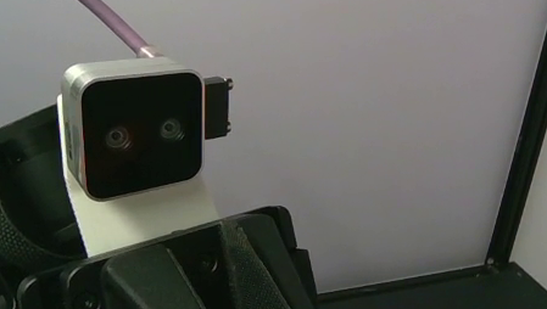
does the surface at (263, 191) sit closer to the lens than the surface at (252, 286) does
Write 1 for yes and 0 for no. 0
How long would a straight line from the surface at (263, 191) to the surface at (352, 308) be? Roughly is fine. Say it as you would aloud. twenty-one centimetres
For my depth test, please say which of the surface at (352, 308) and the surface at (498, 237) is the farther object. the surface at (498, 237)
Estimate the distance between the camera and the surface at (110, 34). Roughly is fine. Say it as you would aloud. sixty centimetres
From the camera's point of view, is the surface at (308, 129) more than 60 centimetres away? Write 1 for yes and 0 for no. 1
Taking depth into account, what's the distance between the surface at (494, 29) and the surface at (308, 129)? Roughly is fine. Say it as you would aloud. thirty-one centimetres
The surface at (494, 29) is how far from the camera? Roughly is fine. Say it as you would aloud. seventy-four centimetres
